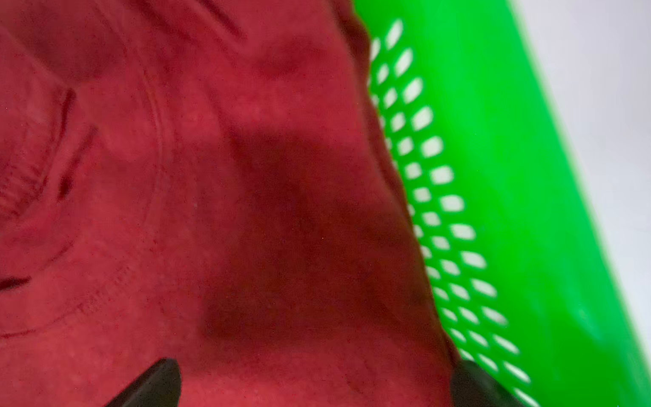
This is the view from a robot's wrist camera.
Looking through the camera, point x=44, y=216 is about 106 millimeters away.
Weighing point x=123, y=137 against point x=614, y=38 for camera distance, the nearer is point x=123, y=137.
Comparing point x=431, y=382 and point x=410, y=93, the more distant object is point x=431, y=382.
